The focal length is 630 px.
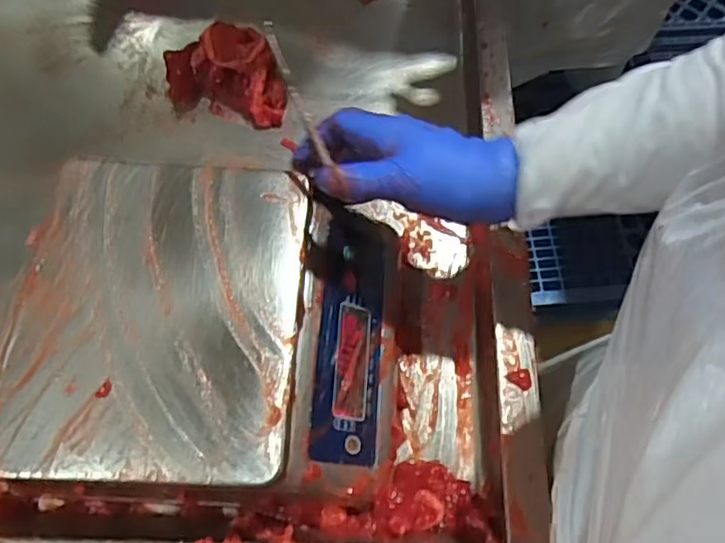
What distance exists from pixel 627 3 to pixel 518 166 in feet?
2.105

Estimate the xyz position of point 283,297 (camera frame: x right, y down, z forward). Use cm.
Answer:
(-5.4, 1.8, 44.2)

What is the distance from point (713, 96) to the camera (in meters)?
0.376

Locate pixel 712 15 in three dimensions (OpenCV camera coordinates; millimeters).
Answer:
(811, -594, 1403)

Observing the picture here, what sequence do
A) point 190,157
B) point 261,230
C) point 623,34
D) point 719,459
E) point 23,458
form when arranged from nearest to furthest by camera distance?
point 719,459 < point 23,458 < point 261,230 < point 190,157 < point 623,34

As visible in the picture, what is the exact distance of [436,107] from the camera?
0.663 m

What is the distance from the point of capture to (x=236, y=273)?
45.0 cm

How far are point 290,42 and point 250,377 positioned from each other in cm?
39.9

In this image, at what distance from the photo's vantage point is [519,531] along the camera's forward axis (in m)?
0.456

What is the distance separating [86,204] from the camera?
1.536 ft

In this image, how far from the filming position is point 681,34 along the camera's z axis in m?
1.384

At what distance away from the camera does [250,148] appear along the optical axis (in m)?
0.628

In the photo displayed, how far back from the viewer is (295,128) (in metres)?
0.630

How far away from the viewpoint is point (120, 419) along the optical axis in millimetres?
412

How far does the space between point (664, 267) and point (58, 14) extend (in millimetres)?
682

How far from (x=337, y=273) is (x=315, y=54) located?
0.947 ft

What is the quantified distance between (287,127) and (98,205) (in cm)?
22.2

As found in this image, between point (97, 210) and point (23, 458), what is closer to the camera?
point (23, 458)

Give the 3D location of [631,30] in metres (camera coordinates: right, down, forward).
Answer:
(0.440, -0.395, 0.999)

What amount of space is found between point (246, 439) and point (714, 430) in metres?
0.283

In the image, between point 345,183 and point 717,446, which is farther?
point 345,183

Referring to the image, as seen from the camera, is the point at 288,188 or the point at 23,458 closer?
the point at 23,458

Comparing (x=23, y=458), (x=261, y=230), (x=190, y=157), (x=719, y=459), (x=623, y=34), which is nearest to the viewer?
(x=719, y=459)
